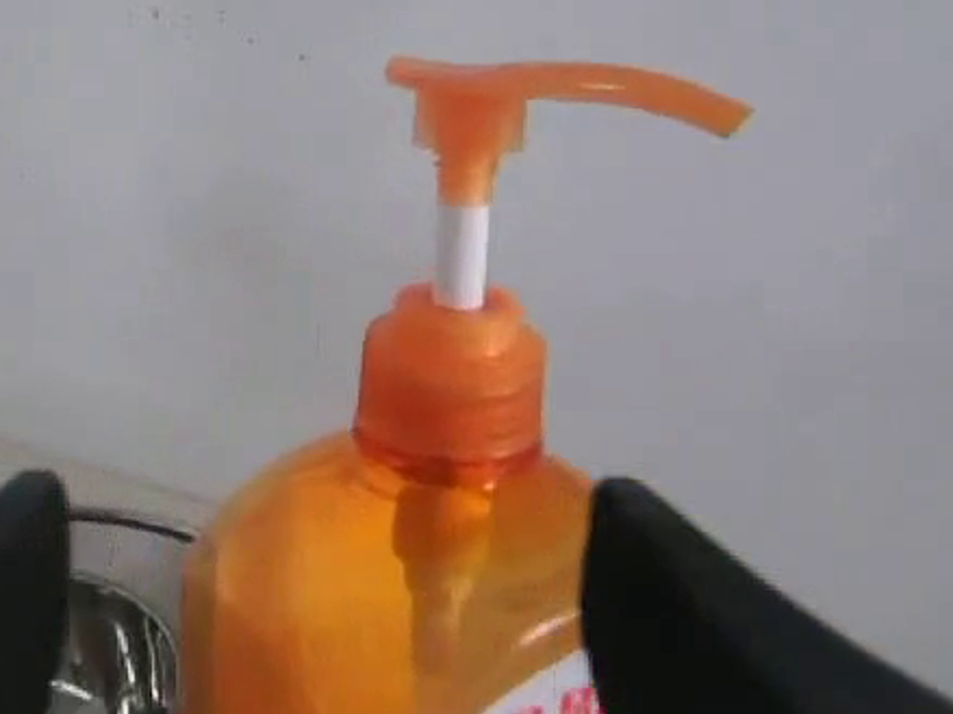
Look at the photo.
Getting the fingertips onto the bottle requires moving 0.8 centimetres right, 5.7 centimetres down and 4.5 centimetres forward.
